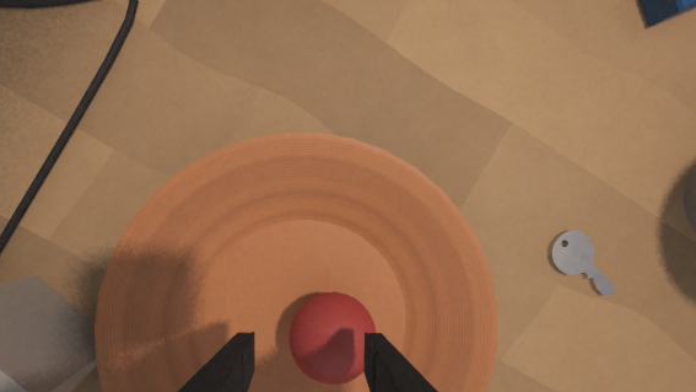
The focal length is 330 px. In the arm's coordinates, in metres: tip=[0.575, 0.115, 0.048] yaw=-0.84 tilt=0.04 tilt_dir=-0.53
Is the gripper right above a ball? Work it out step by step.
Ball: at (330, 337)
Spot straight below the gripper: (308, 328)
Gap right in the picture: about 0.009 m
Gap up in the picture: about -0.002 m
Picture right, in the arm's axes = (cos(yaw), sin(yaw)) = (cos(-0.84), sin(-0.84)) = (0.667, -0.745)
Picture up, in the arm's axes = (-sin(yaw), cos(yaw)) = (0.745, 0.667)
Move = gap right * picture right + gap up * picture up = 0.009 * (0.667, -0.745) + (-0.002) * (0.745, 0.667) = (0.005, -0.008) m
New position = tip + move = (0.575, 0.115) + (0.005, -0.008) = (0.580, 0.107) m
Distance to move = sqrt(0.005^2 + (-0.008)^2) = 0.009 m
Lined up (within 0.02 m)? 0.009 < 0.02, so yes
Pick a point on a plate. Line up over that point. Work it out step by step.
Plate: at (281, 253)
Spot straight below the gripper: (308, 328)
Gap right in the picture: about -0.013 m
Gap up in the picture: about 0.026 m
Picture right, in the arm's axes = (cos(yaw), sin(yaw)) = (cos(-0.84), sin(-0.84)) = (0.667, -0.745)
Picture up, in the arm's axes = (-sin(yaw), cos(yaw)) = (0.745, 0.667)
Move = gap right * picture right + gap up * picture up = -0.013 * (0.667, -0.745) + 0.026 * (0.745, 0.667) = (0.011, 0.027) m
New position = tip + move = (0.575, 0.115) + (0.011, 0.027) = (0.586, 0.142) m
Distance to move = sqrt(0.011^2 + 0.027^2) = 0.029 m
Lined up already (within 0.02 m)? 0.029 >= 0.02, so no
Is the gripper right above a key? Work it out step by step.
Key: at (577, 259)
Spot straight below the gripper: (308, 328)
Gap right in the picture: about 0.148 m
Gap up in the picture: about 0.023 m
Picture right, in the arm's axes = (cos(yaw), sin(yaw)) = (cos(-0.84), sin(-0.84)) = (0.667, -0.745)
Picture up, in the arm's axes = (-sin(yaw), cos(yaw)) = (0.745, 0.667)
Move = gap right * picture right + gap up * picture up = 0.148 * (0.667, -0.745) + 0.023 * (0.745, 0.667) = (0.116, -0.095) m
New position = tip + move = (0.575, 0.115) + (0.116, -0.095) = (0.691, 0.020) m
Distance to move = sqrt(0.116^2 + (-0.095)^2) = 0.150 m
Lined up (within 0.02 m)? 0.150 >= 0.02, so no
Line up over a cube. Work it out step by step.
Cube: at (4, 360)
Spot straight below the gripper: (308, 328)
Gap right in the picture: about -0.109 m
Gap up in the picture: about -0.007 m
Picture right, in the arm's axes = (cos(yaw), sin(yaw)) = (cos(-0.84), sin(-0.84)) = (0.667, -0.745)
Picture up, in the arm's axes = (-sin(yaw), cos(yaw)) = (0.745, 0.667)
Move = gap right * picture right + gap up * picture up = -0.109 * (0.667, -0.745) + (-0.007) * (0.745, 0.667) = (-0.078, 0.077) m
New position = tip + move = (0.575, 0.115) + (-0.078, 0.077) = (0.497, 0.192) m
Distance to move = sqrt((-0.078)^2 + 0.077^2) = 0.110 m
Lined up already (within 0.02 m)? 0.110 >= 0.02, so no
